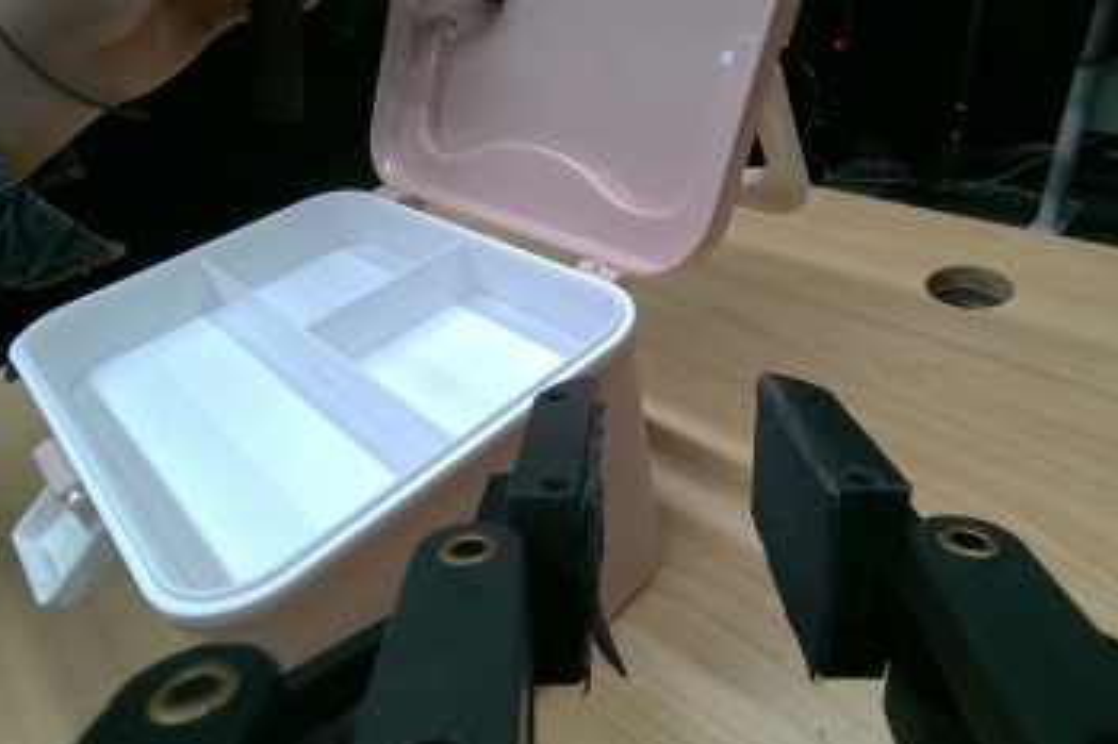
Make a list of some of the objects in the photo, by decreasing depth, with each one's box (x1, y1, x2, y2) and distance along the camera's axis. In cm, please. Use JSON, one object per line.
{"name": "white compartment tray", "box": [13, 192, 632, 623], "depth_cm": 25.7}
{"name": "pink storage box", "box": [10, 0, 805, 667], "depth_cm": 24.9}

